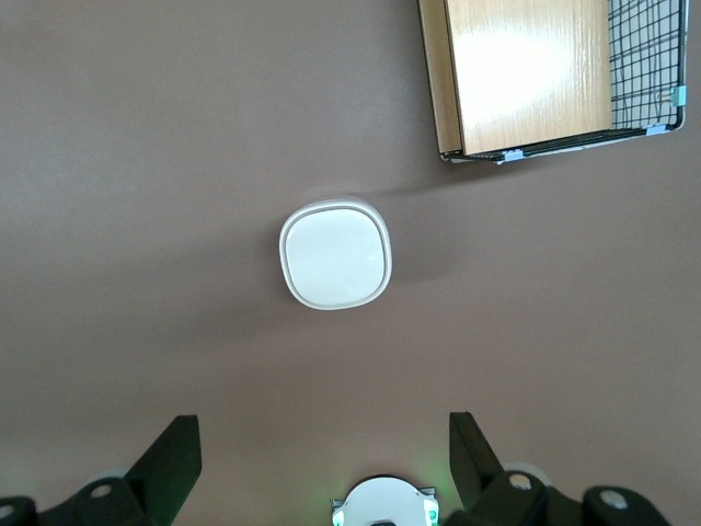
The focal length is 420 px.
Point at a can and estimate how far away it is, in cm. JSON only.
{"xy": [335, 255], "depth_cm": 50.6}
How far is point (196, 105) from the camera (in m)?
0.59
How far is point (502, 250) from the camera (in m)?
0.64
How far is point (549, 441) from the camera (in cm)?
71.3
